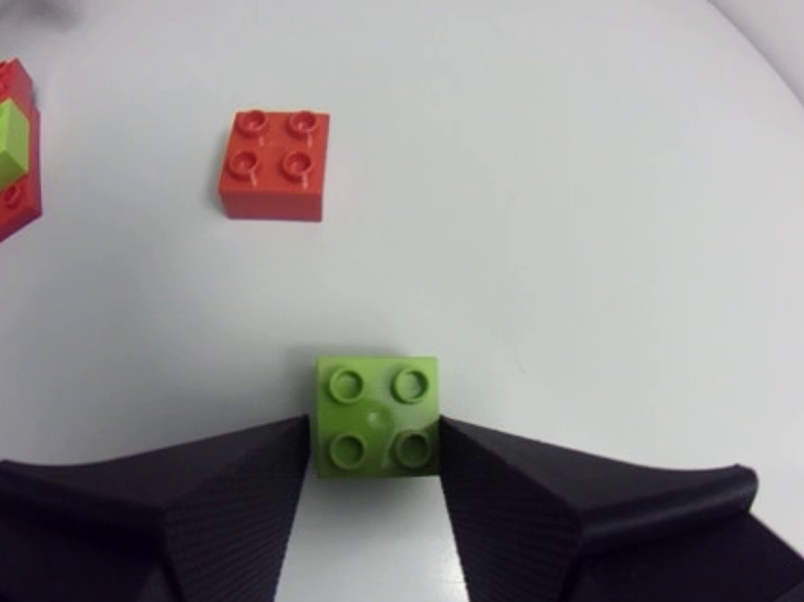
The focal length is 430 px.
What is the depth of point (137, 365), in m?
0.116
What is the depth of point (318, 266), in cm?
13.1
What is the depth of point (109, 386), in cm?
11.3
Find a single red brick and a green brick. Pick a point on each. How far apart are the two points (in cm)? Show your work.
Single red brick: pixel (275, 159), depth ≈ 11.8 cm
Green brick: pixel (378, 415), depth ≈ 9.9 cm
Offset in the image plane ≈ 7.6 cm
Depth offset = 11.8 - 9.9 = 1.9 cm
Total distance = sqrt(offset in the image plane^2 + depth offset^2) = sqrt(7.6^2 + 1.9^2) = 7.8 cm
